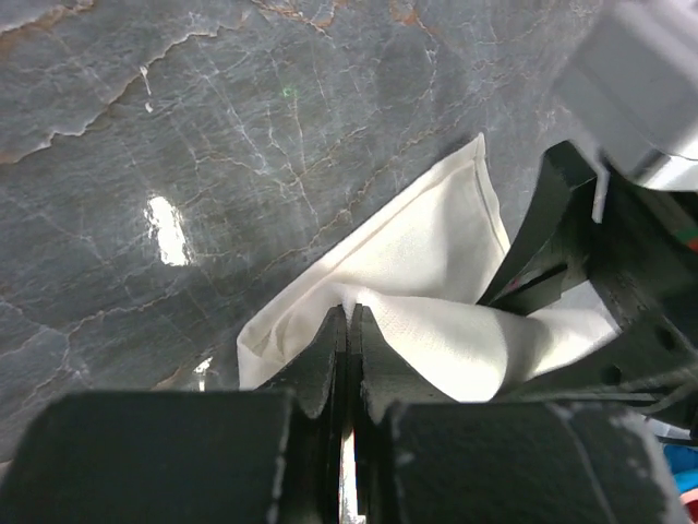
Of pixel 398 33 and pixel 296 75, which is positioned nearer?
pixel 296 75

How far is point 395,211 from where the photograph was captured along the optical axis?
0.194m

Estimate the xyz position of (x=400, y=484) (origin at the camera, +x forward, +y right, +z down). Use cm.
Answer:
(3.1, 0.3, 1.6)

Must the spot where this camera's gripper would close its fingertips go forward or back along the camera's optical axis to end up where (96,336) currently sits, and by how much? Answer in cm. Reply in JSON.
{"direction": "back", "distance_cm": 3.0}

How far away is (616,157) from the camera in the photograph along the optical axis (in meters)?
0.109

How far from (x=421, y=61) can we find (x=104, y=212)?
14.6 centimetres

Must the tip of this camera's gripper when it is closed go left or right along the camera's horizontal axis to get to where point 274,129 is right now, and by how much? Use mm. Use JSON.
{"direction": "left", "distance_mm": 26}

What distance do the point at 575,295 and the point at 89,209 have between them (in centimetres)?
34.4

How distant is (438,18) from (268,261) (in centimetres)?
13.8

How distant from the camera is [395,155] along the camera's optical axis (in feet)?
0.620

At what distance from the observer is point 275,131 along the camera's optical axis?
0.147 m

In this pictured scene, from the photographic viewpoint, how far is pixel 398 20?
0.585 ft

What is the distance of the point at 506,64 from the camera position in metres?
0.239

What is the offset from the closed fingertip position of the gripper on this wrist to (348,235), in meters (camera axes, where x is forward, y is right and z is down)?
(0.028, -0.001, -0.030)

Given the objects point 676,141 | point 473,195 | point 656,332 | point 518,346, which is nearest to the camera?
point 676,141

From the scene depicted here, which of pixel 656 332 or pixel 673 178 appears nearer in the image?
pixel 673 178

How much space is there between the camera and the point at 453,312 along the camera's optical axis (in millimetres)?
189

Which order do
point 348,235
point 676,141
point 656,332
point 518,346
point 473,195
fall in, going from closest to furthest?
point 676,141 < point 656,332 < point 348,235 < point 518,346 < point 473,195

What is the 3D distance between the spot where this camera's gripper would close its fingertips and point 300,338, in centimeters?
2.3

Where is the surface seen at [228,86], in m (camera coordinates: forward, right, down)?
(0.134, -0.040, -0.056)

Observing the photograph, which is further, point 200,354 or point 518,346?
point 518,346

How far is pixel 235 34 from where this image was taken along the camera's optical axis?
0.435 feet

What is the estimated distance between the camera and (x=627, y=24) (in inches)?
3.73

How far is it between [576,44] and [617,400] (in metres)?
0.255

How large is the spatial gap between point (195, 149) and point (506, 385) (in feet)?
0.536

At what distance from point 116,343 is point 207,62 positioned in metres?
0.088

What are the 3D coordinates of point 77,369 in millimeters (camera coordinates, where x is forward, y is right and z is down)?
(117, -77, 29)
